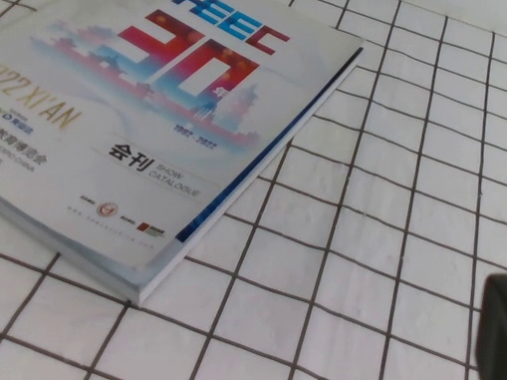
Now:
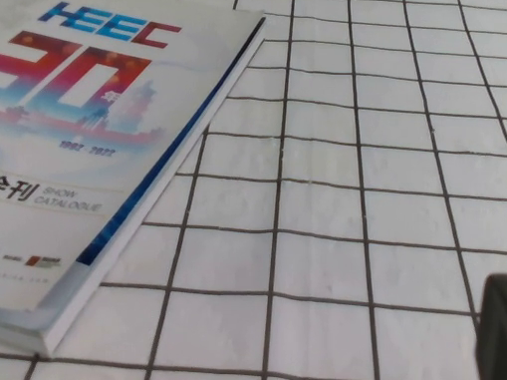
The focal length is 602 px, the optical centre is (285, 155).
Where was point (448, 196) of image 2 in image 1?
[476, 259]
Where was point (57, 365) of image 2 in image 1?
[142, 313]
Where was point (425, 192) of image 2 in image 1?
[458, 250]
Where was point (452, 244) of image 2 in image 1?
[468, 302]
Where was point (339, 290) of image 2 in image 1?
[366, 315]
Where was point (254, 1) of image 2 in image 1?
[356, 23]
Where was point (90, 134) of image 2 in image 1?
[199, 123]
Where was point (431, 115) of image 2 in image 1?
[483, 178]
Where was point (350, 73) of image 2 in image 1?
[423, 118]
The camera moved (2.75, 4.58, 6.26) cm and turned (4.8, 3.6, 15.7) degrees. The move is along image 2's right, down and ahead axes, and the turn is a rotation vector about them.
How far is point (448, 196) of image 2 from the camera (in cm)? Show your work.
In image 1: (476, 259)
Lens distortion: small
Corrected for the turn = (476, 259) rotated by (-4.8, -3.6, -15.7) degrees = (466, 258)
Shift in y = 258 − 196 = 62 px
Pixels from centre = 258 − 155 = 103 px
Depth = (focal length × move down − pixels from centre × move ahead) ÷ shift = (602 × 4.58 − 103 × 6.26) ÷ 62 = (2757.16 − 644.78) ÷ 62 = 2112.38 ÷ 62 = 34.1 cm
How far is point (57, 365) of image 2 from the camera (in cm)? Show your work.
In image 1: (142, 313)
Lens distortion: small
Corrected for the turn = (142, 313) rotated by (-4.8, -3.6, -15.7) degrees = (155, 410)
Shift in x = 155 − 57 = 98 px
Pixels from centre = 155 − 285 = -130 px
Depth = (focal length × move right − pixels from centre × move ahead) ÷ shift = (602 × 2.75 − (-130) × 6.26) ÷ 98 = (1655.5 − (-813.8)) ÷ 98 = 2469.3 ÷ 98 = 25.2 cm
